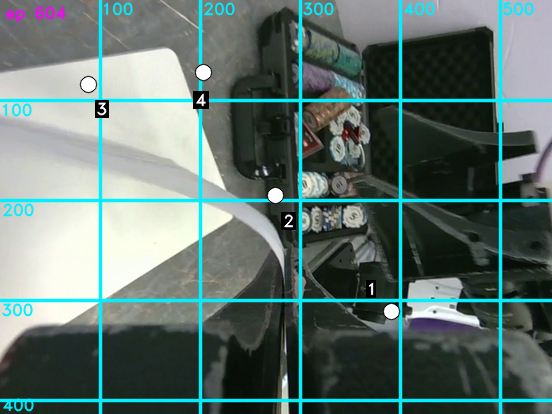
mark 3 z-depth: 0.364 m
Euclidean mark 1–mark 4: 0.408 m
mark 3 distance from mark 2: 0.262 m
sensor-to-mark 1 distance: 0.521 m
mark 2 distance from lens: 0.525 m
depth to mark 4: 0.467 m
